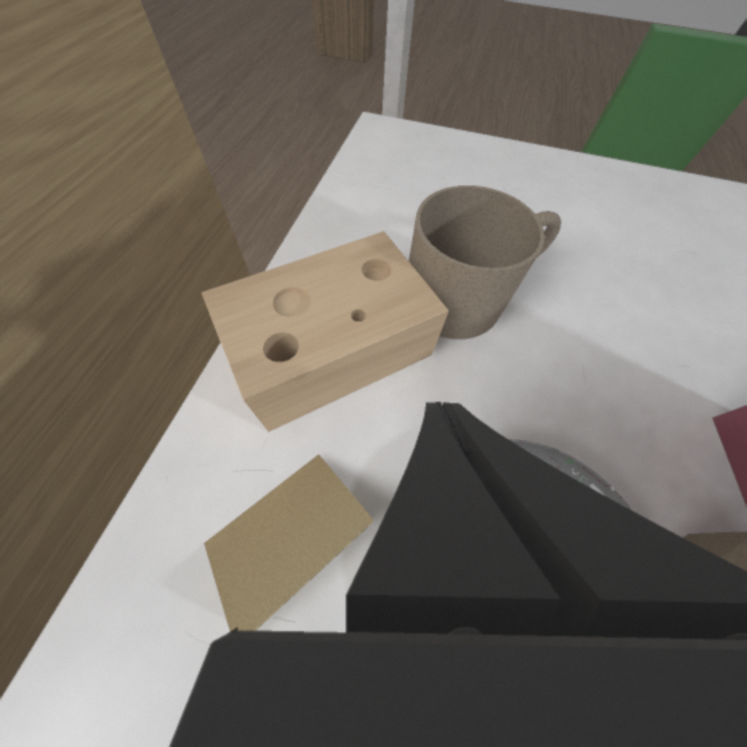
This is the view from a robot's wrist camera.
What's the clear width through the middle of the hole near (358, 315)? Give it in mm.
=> 9 millimetres.
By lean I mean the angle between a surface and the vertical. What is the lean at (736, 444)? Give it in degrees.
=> 0°.
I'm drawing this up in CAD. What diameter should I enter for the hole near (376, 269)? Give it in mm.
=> 19 millimetres.
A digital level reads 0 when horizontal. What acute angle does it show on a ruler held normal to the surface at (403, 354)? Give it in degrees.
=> 0°.
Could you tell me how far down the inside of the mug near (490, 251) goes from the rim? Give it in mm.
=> 65 millimetres.
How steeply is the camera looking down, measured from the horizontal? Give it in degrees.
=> 62°.
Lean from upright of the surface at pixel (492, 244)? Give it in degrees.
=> 0°.
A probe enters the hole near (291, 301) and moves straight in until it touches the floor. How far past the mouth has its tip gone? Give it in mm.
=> 4 millimetres.
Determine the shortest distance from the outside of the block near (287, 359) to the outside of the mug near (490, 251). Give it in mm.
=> 5 millimetres.
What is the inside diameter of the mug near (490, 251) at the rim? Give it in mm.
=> 77 millimetres.
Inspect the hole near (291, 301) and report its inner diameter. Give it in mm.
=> 23 millimetres.
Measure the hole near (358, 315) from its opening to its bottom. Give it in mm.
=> 11 millimetres.
